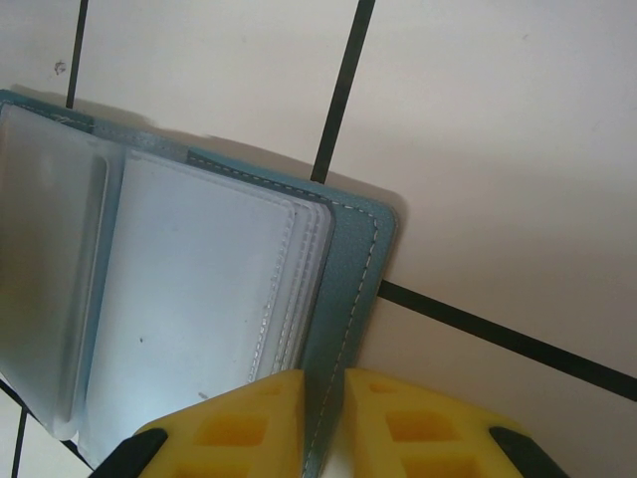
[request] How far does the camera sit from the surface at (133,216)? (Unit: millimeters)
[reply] I'd estimate 105 millimeters.
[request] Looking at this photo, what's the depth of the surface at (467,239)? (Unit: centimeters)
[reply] Its depth is about 7.8 centimeters.
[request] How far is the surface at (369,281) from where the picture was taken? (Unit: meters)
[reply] 0.086 meters, roughly.
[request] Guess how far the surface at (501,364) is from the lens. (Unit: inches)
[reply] 3.0 inches, roughly.
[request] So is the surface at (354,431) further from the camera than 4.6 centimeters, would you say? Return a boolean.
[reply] True
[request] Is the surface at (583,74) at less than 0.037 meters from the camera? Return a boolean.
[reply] False
